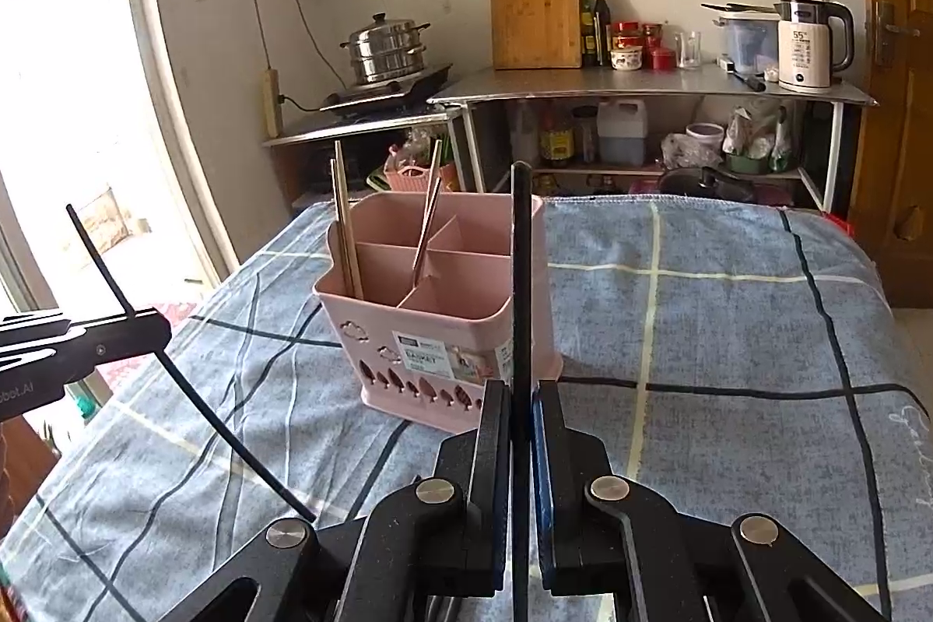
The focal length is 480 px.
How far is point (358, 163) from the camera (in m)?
1.530
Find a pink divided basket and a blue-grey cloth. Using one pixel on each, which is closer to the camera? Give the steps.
Pink divided basket: pixel (425, 349), depth ~ 28.8 cm
Blue-grey cloth: pixel (741, 370), depth ~ 32.7 cm
Compare the depths: 28.8 < 32.7
Answer: pink divided basket
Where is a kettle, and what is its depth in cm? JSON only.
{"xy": [805, 64], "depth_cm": 91.2}
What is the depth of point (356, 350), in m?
0.328
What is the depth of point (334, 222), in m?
0.329
